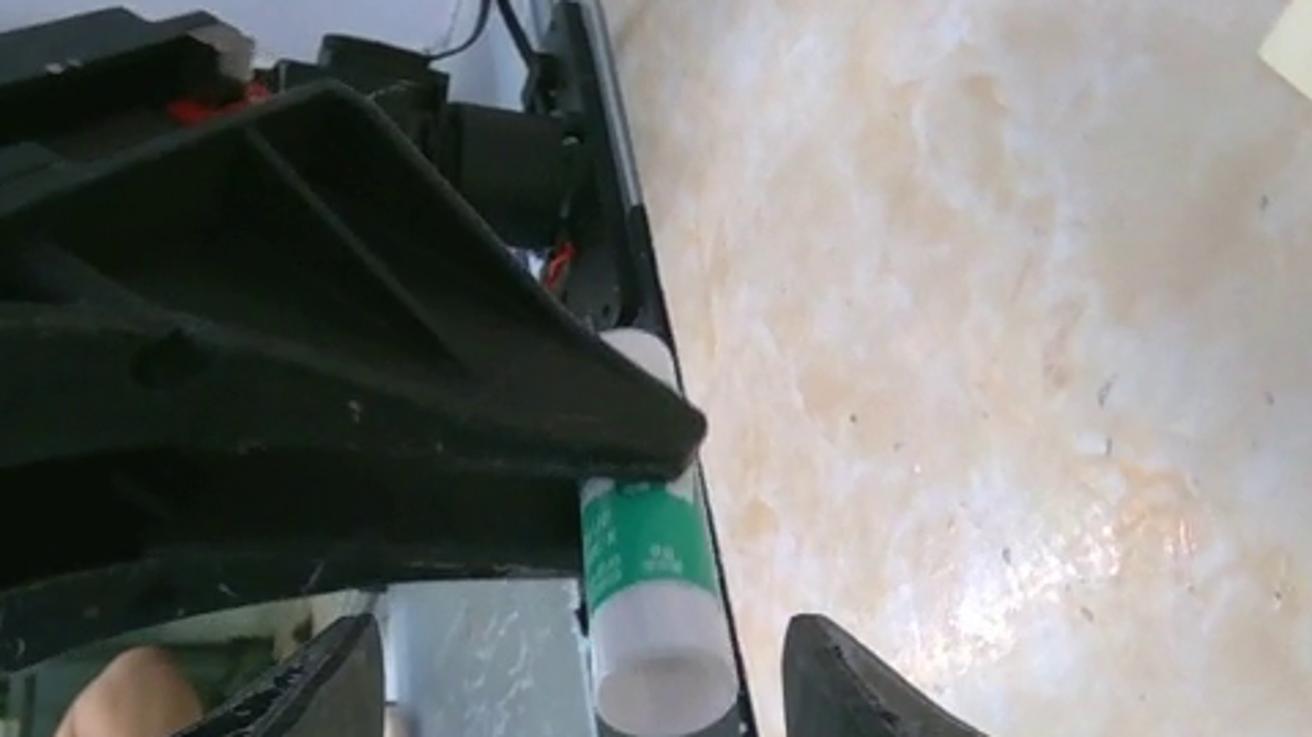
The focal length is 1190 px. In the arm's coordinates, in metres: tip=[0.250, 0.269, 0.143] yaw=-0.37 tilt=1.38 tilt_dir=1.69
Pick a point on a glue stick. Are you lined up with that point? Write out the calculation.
Glue stick: at (653, 587)
Where the gripper would land if lowered straight down: (698, 639)
Error right in the image ≈ -0.008 m
Error up in the image ≈ 0.007 m
Image right, in the arm's axes = (cos(yaw), sin(yaw)) = (cos(-0.37), sin(-0.37)) = (0.932, -0.362)
Image up, in the arm's axes = (-sin(yaw), cos(yaw)) = (0.362, 0.932)
Move = error right * image right + error up * image up = -0.008 * (0.932, -0.362) + 0.007 * (0.362, 0.932) = (-0.005, 0.009) m
Target = tip + move = (0.250, 0.269) + (-0.005, 0.009) = (0.245, 0.278) m
Distance to move = sqrt((-0.005)^2 + 0.009^2) = 0.010 m
Lined up (within 0.02 m)? 0.010 < 0.02, so yes
